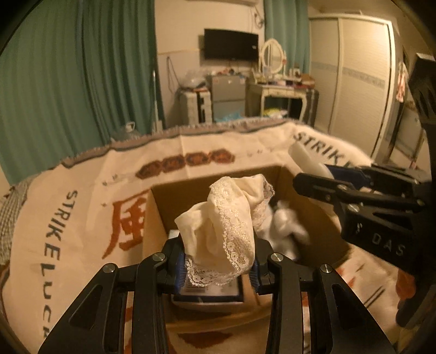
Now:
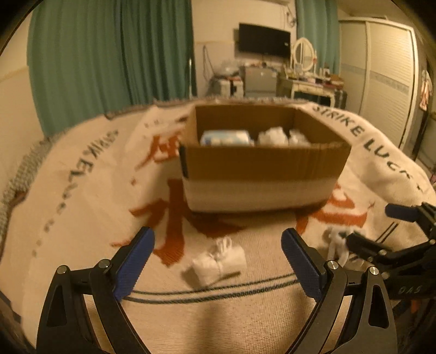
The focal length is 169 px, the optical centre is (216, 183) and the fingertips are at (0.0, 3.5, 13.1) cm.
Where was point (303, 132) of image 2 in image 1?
[295, 208]
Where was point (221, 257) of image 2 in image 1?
out of view
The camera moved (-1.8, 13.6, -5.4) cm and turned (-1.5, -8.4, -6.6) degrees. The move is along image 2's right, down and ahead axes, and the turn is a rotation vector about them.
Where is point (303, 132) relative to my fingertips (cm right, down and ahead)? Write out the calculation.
Match in image 1: (295, 208)
Lens distortion: too large to triangulate
Depth by eye ~ 28.5 cm
Right of the camera ~ 17.1 cm
Down from the camera ~ -9.8 cm
Offset = (right, down, depth) - fingertips = (17.1, -9.8, 28.5) - (0.0, 3.5, 13.1) = (17.1, -13.3, 15.4) cm
Between the fingers? no
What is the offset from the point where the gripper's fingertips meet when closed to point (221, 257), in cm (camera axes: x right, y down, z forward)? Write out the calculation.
Match in image 1: out of view, so can't triangulate
Depth by eye ~ 16.2 cm
Right of the camera ~ 0.5 cm
Down from the camera ~ 7.7 cm
Offset = (right, down, depth) - fingertips = (0.5, 7.7, 16.2) - (0.0, 3.5, 13.1) = (0.5, 4.2, 3.1) cm
Between the fingers? no
